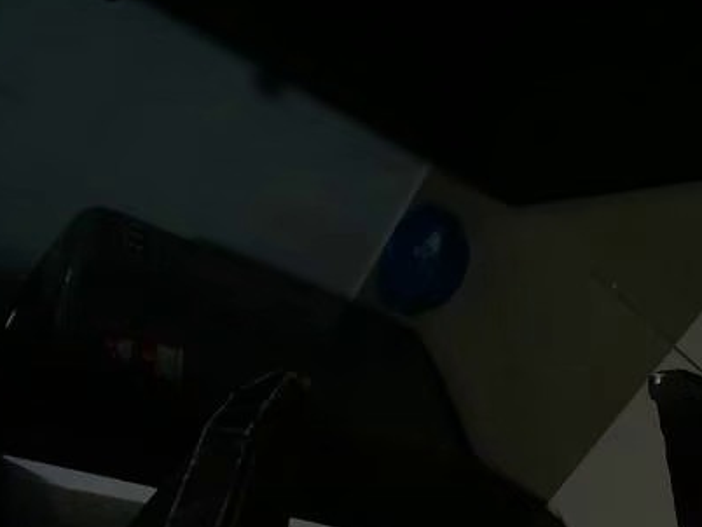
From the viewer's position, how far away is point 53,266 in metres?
1.342

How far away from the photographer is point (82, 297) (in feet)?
3.824

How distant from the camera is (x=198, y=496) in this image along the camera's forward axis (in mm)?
77

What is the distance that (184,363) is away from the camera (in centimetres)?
113.9

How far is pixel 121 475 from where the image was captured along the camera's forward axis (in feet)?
2.575

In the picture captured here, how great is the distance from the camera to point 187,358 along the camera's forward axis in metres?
1.159

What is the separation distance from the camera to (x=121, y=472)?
78.9 cm

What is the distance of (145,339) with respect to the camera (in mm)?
1151

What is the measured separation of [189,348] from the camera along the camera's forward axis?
1.188 meters
